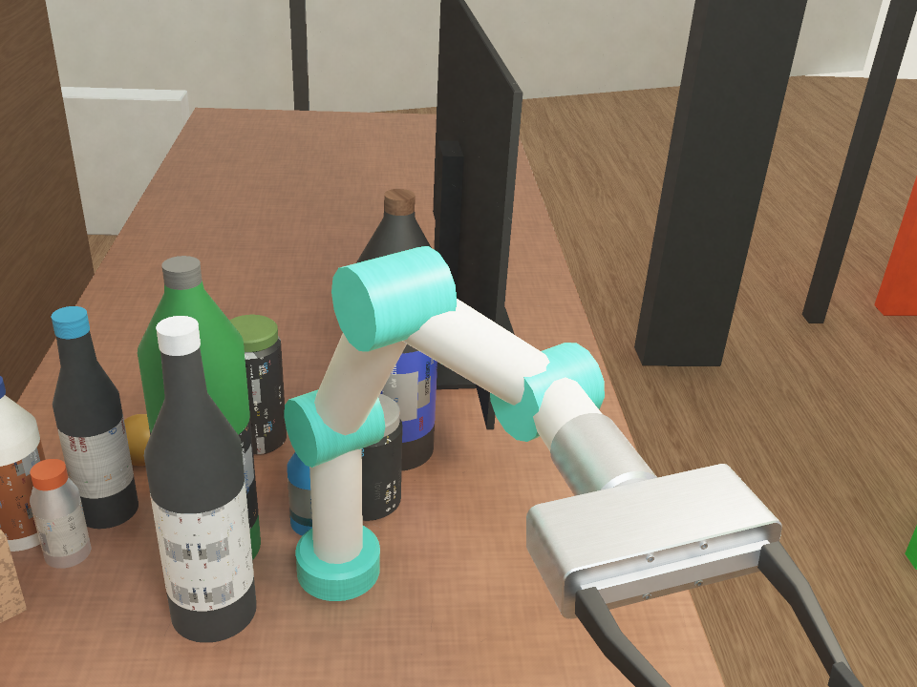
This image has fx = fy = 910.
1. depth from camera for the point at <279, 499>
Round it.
0.96 metres
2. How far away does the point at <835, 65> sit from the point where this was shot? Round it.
5.30 metres
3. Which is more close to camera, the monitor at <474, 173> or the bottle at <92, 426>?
the bottle
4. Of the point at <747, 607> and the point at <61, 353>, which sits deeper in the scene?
the point at <747, 607>
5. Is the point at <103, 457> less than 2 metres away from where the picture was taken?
yes
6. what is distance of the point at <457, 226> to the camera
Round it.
1.13 metres
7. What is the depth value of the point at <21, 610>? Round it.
0.81 metres
